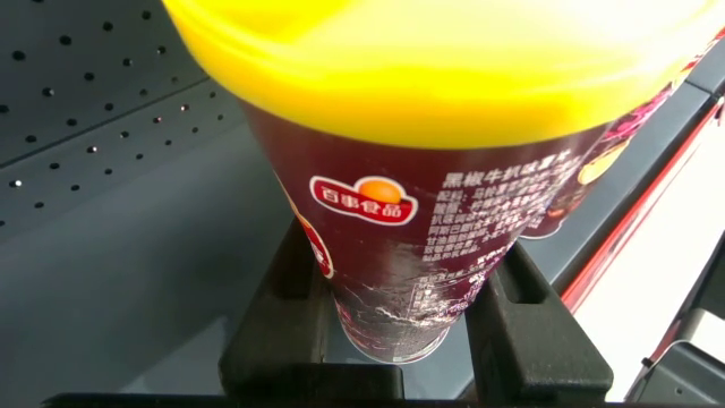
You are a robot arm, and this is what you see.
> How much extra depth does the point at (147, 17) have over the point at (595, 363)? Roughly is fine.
Roughly 0.16 metres.
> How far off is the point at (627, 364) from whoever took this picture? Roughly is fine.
Maybe 0.40 metres.
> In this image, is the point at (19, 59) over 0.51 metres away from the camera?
no
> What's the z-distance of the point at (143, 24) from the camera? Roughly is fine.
The depth is 0.23 metres.
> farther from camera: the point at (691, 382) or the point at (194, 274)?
The point at (691, 382) is the more distant one.
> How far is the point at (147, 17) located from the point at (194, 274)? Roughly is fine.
Roughly 0.17 metres in a straight line.
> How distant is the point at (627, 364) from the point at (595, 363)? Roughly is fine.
Somewhere around 0.43 metres.
